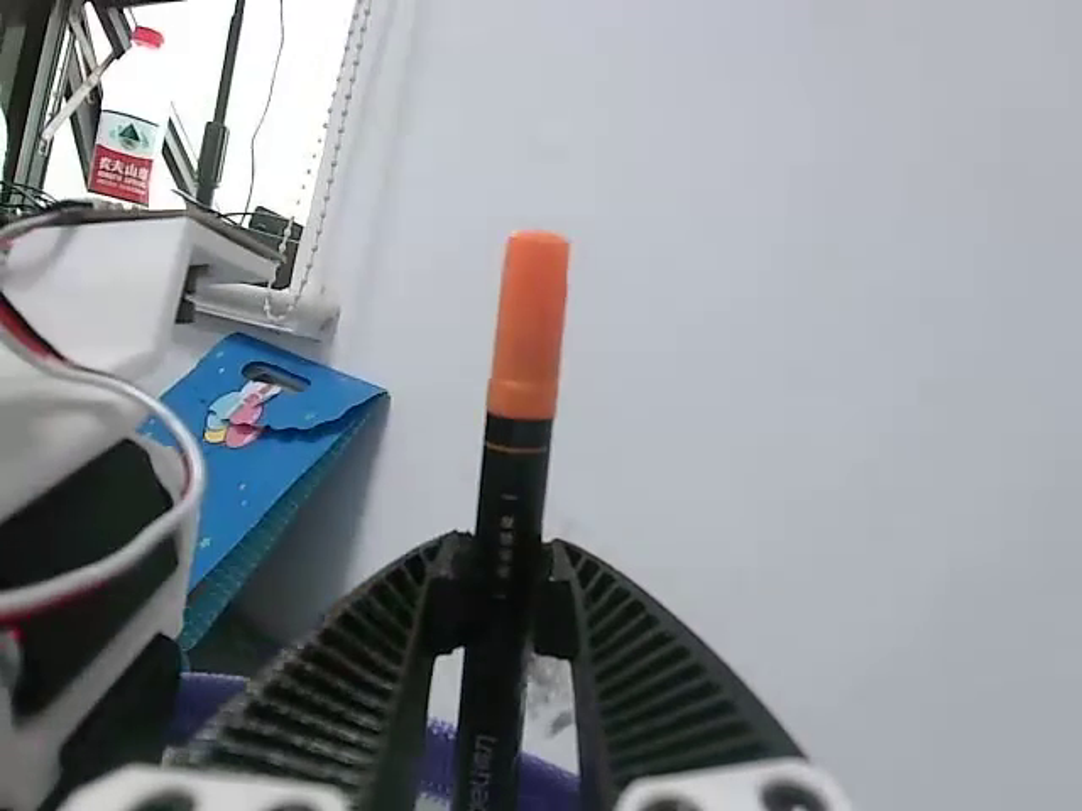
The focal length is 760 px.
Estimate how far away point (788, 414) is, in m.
0.422
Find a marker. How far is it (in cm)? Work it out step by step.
Location: (524, 387)
Edges: (476, 518), (540, 525)
Size in pixels = √((540 - 476)² + (525 - 518)²) = 64 px
Actual size ≈ 1.1 cm
Distance from the camera = focal length · actual size / size in pixels = 760 · 1.1 / 64 = 13.1 cm
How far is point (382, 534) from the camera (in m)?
0.565
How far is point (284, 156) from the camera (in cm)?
84.2
